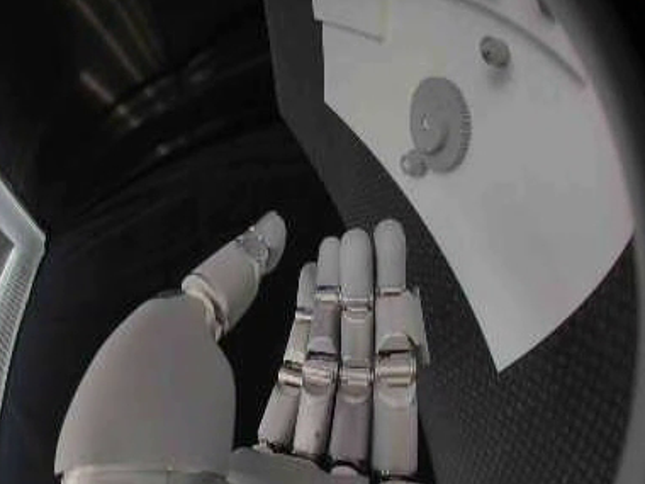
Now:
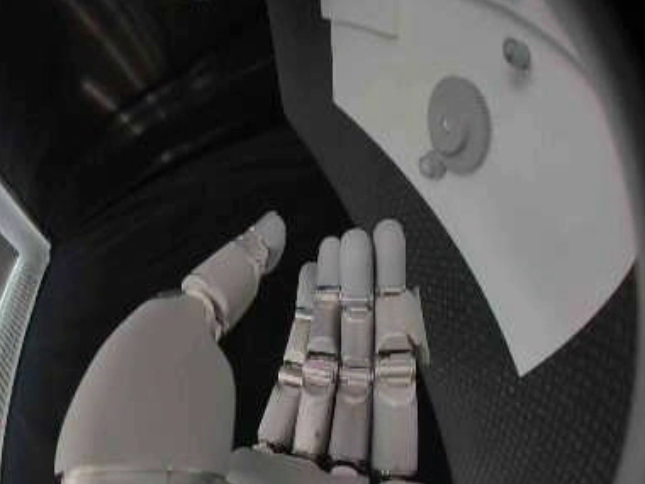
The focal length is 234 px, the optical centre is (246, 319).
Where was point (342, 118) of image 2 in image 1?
[332, 116]
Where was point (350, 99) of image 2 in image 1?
[339, 98]
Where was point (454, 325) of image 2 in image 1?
[435, 321]
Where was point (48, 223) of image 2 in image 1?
[43, 215]
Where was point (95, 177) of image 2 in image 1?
[91, 169]
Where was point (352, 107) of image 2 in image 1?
[341, 106]
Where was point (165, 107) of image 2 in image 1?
[163, 101]
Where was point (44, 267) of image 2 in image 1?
[40, 259]
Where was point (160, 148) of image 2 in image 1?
[156, 141]
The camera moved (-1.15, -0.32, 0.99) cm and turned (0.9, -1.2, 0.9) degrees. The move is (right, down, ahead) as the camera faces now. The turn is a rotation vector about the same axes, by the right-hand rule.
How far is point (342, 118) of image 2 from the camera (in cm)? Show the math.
In image 1: (332, 116)
Lens distortion: too large to triangulate
Depth by eye: about 30.7 cm
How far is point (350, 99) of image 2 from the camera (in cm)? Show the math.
In image 1: (339, 98)
Lens distortion: too large to triangulate
Depth by eye: about 26.0 cm
